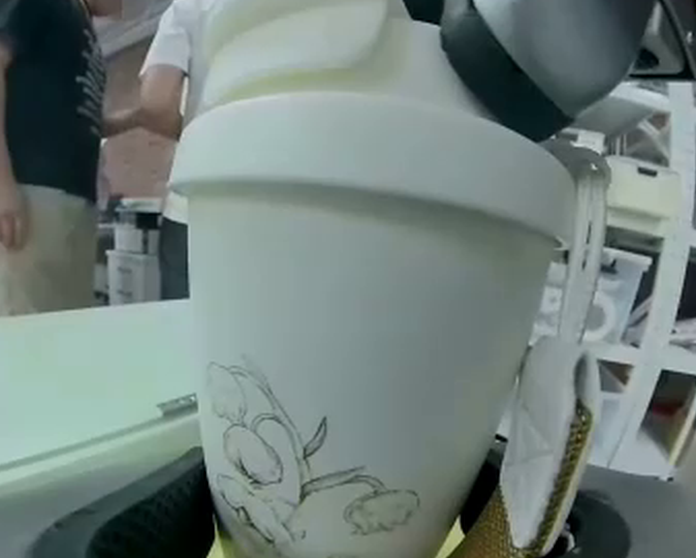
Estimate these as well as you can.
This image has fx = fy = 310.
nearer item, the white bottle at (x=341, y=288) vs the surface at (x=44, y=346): The white bottle at (x=341, y=288)
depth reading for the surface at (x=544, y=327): 95 centimetres
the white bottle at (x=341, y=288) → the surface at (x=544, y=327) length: 113 centimetres
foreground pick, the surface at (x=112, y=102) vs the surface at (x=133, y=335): The surface at (x=133, y=335)
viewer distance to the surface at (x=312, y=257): 5 centimetres
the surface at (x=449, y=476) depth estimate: 7 centimetres
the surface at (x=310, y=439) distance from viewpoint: 6 centimetres
